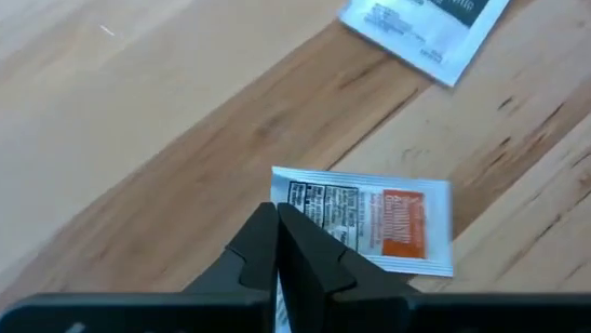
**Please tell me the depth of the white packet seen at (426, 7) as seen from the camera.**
145 mm

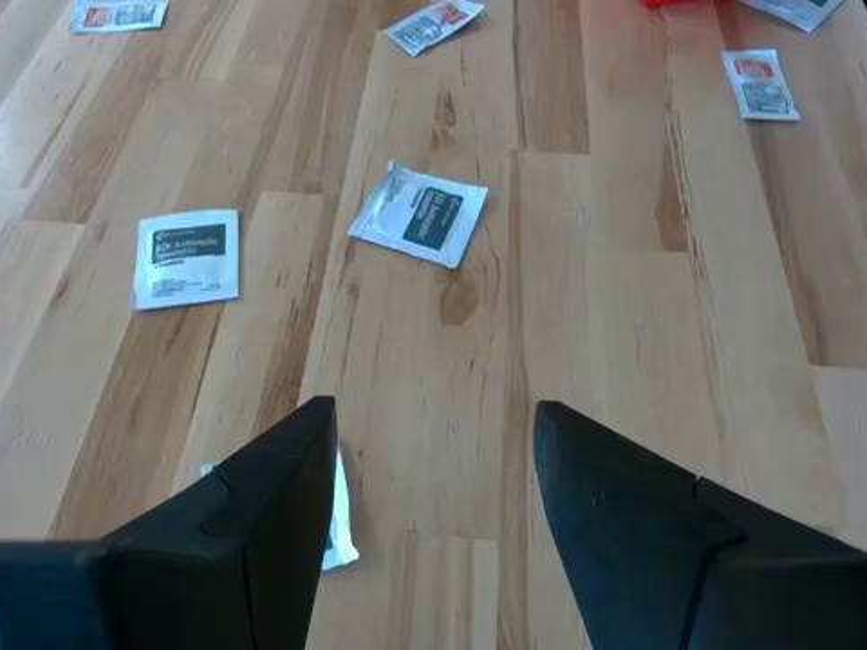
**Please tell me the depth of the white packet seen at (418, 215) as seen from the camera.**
304 mm

